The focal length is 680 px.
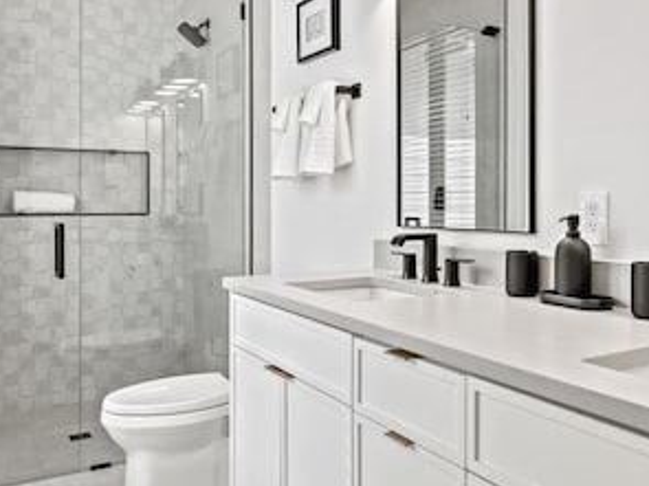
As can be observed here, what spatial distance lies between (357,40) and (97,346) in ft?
6.03

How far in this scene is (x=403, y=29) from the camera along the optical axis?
2157 millimetres

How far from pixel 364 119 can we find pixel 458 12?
618 mm

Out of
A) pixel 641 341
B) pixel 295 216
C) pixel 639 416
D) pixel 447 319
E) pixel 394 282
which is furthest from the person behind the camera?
pixel 295 216

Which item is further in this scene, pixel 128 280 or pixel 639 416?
pixel 128 280

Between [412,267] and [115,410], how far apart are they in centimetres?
118

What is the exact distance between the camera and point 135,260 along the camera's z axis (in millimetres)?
3267

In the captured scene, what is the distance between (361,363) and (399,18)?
49.9 inches

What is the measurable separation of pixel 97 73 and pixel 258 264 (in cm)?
113

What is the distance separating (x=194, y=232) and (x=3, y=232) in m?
0.80

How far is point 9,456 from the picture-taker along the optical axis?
9.92 feet

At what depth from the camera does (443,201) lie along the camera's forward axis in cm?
204

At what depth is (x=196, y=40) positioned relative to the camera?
332 cm

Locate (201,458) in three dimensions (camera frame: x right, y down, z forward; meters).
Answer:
(-0.43, 0.77, 2.53)

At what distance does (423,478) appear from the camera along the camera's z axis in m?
1.20

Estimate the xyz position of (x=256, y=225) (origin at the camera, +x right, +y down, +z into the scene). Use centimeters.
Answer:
(-31, -9, 326)

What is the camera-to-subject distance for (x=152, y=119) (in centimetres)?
324

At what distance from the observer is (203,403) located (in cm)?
249

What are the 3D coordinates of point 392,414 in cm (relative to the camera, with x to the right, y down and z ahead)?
(13, 32, 129)

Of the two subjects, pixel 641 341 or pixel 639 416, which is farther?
pixel 641 341

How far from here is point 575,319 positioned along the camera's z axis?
1.33 meters

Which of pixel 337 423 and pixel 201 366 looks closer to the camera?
pixel 337 423

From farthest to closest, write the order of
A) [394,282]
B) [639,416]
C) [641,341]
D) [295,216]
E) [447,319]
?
[295,216] > [394,282] > [447,319] > [641,341] > [639,416]
